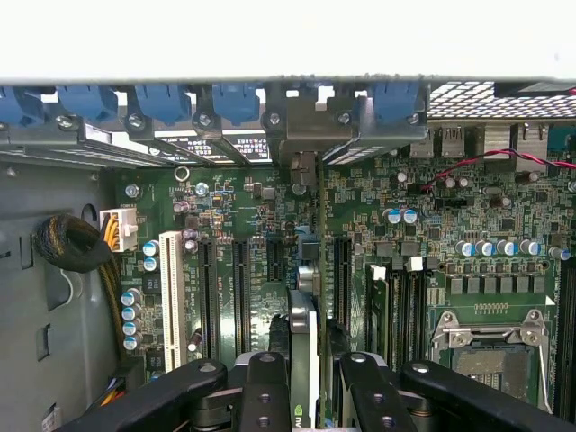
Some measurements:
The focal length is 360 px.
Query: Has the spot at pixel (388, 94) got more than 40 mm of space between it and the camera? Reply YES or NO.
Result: YES.
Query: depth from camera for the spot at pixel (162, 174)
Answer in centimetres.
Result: Roughly 21.2 cm.
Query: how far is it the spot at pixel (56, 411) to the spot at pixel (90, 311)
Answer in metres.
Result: Roughly 0.050 m.
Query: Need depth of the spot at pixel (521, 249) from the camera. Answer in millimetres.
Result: Roughly 218 mm.
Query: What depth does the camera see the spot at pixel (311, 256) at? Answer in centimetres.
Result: Roughly 16.1 cm.
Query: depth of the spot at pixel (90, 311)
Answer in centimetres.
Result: Roughly 19.6 cm.
